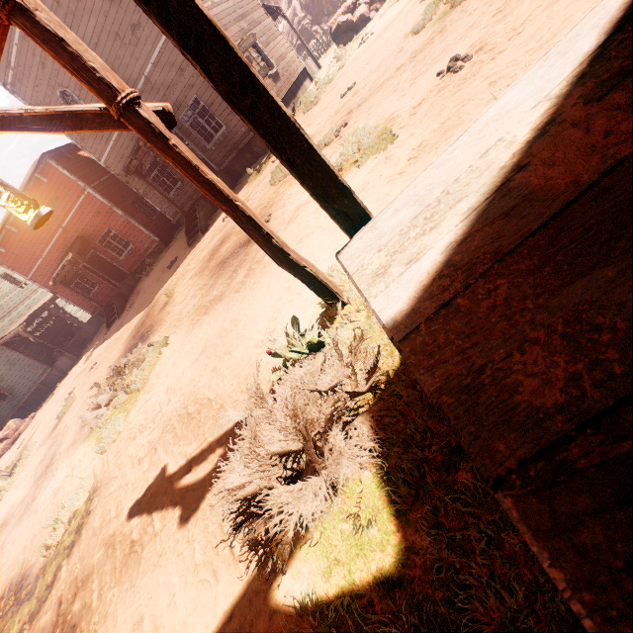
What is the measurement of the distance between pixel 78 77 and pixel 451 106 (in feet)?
13.1

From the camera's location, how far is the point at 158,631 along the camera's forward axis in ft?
7.79

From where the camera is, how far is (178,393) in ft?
16.1

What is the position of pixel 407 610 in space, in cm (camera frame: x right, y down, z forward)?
(41, 130, 140)

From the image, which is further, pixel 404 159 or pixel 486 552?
pixel 404 159

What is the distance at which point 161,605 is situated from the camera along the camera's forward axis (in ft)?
8.23

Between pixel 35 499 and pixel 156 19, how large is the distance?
10237 millimetres

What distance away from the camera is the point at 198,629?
2131 mm

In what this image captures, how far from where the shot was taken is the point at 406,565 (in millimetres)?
1513

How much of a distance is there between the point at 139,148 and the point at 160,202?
13.6ft

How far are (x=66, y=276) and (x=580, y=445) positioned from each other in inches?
989

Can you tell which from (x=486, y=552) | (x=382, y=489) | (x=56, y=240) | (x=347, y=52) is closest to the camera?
(x=486, y=552)

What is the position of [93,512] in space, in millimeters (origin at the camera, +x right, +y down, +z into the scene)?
(-3221, 2835, 4570)

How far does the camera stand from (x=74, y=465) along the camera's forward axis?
6.57 meters

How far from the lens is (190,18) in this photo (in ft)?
3.63

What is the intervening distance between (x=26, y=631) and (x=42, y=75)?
18.2 meters

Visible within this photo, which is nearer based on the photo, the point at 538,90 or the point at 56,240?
the point at 538,90

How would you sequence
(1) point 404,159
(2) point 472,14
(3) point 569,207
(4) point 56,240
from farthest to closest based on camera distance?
(4) point 56,240
(2) point 472,14
(1) point 404,159
(3) point 569,207

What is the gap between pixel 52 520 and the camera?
17.3ft

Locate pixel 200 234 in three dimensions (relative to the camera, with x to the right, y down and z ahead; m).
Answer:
(-4.85, -3.40, 13.20)

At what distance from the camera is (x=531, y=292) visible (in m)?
0.75

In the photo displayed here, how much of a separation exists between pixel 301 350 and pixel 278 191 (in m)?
6.91

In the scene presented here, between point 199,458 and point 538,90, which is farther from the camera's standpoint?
point 199,458
